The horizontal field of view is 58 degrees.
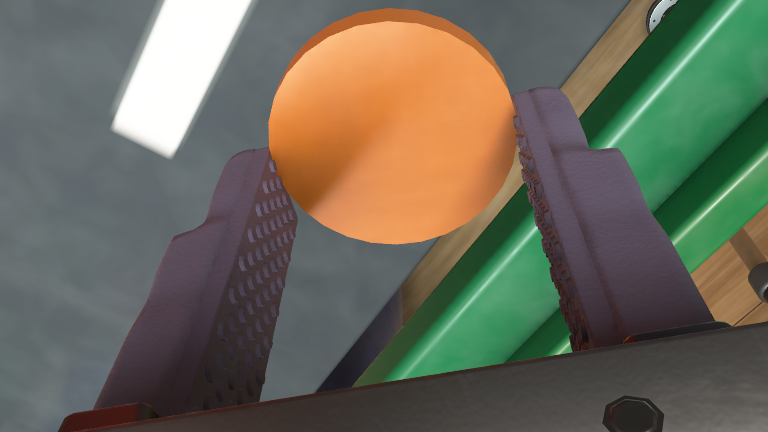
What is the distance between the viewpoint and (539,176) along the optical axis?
0.115 meters

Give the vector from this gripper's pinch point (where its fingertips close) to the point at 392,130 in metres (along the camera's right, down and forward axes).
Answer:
(-0.001, -0.005, -0.007)

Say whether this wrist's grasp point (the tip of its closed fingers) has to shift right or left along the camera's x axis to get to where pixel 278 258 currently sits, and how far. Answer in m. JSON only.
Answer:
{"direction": "left", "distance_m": 0.024}

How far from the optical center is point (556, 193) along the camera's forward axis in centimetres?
11.0

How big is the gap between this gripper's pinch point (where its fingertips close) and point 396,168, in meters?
0.003

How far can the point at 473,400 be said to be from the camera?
0.207 ft

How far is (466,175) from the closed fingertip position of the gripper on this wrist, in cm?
1.5

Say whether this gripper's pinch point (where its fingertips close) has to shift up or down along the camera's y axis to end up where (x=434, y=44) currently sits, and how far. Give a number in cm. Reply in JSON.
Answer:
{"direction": "up", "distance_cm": 2.1}

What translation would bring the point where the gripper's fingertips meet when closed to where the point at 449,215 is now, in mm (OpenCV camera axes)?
(11, 12, 4)

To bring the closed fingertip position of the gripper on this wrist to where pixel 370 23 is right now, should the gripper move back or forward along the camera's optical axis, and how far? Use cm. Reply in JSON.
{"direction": "back", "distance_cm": 2.0}

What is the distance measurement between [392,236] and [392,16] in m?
0.050

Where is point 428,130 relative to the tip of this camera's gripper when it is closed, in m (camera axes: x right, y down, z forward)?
(0.006, -0.005, -0.008)

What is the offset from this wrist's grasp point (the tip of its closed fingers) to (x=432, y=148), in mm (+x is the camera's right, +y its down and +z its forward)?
(7, -2, -5)

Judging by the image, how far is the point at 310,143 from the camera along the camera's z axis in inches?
5.78

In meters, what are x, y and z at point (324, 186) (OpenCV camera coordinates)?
(-0.013, -0.006, 0.153)

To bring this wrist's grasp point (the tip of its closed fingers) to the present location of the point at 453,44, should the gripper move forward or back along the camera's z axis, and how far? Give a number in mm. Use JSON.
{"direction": "back", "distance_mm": 18}

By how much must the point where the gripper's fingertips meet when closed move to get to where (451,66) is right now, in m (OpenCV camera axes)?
(0.010, -0.017, -0.015)

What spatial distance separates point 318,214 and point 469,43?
5.0 centimetres

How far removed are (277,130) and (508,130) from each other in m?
0.048

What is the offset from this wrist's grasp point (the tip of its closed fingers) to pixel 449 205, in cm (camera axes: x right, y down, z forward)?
(1.1, 1.0, 0.2)
